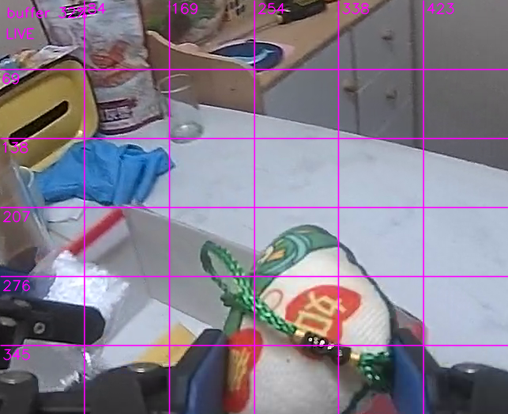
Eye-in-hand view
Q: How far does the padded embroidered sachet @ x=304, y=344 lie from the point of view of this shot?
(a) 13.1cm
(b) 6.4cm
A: a
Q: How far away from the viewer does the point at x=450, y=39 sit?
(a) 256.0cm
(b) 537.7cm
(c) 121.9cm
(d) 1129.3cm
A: c
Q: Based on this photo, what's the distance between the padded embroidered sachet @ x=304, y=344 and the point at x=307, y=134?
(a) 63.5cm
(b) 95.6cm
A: a
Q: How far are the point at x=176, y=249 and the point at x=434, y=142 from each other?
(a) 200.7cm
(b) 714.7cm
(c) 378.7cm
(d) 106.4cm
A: d
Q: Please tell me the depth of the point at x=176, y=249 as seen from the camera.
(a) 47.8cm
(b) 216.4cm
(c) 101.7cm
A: a
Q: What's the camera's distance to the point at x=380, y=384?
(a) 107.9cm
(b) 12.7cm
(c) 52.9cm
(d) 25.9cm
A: b
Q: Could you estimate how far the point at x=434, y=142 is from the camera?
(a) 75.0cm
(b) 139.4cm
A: b
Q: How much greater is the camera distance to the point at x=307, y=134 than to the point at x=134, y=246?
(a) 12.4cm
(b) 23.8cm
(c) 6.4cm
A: b
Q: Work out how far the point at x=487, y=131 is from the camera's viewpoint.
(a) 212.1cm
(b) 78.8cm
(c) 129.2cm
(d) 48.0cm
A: c
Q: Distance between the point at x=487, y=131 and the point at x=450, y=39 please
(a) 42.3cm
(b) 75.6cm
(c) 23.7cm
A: c
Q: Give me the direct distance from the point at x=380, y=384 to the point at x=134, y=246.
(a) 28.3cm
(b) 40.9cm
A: b
